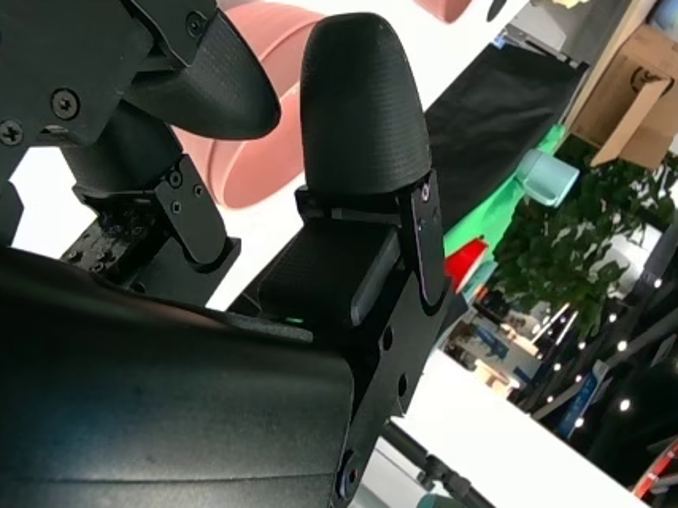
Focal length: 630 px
Operator: Distance, the surface at x=618, y=399 to the surface at x=464, y=75 (meters)? Answer in JSON.
Robot: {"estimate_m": 4.381}
Operator: Which is at a greater distance from the camera, the surface at x=256, y=229 or the surface at x=488, y=221? Answer in JSON.
Robot: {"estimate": "surface at x=488, y=221"}
Operator: does the camera sit more than 1.5 m from the surface at x=464, y=75
Answer in JSON.
Robot: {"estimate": false}
Operator: Estimate the camera's range to the surface at x=477, y=165. Use meters. Answer in JSON.
Robot: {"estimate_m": 0.991}
